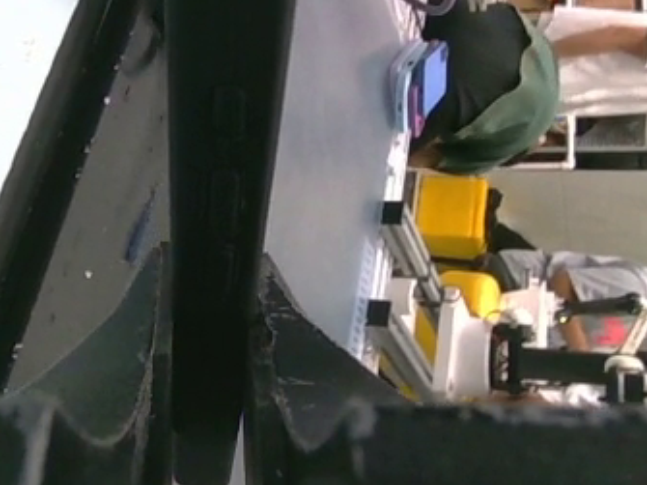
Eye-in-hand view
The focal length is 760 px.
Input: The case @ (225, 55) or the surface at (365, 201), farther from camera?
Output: the surface at (365, 201)
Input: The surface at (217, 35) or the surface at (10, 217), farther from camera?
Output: the surface at (10, 217)
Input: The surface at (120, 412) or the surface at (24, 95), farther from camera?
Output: the surface at (24, 95)
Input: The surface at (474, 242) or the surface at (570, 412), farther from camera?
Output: the surface at (474, 242)
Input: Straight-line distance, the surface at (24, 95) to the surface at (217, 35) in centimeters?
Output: approx. 28.3 cm
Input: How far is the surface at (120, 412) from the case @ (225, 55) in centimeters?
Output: approx. 3.6 cm
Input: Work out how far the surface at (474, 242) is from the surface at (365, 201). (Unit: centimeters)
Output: approx. 322.7 cm
